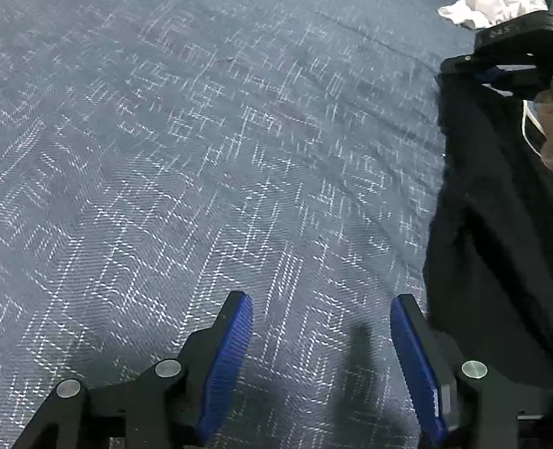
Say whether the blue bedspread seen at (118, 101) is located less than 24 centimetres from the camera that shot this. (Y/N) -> Y
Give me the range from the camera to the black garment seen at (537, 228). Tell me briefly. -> Estimated at 21 centimetres.
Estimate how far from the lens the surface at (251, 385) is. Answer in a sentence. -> The surface at (251, 385) sits about 12 centimetres away.
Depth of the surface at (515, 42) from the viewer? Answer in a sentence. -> The depth is 19 centimetres.
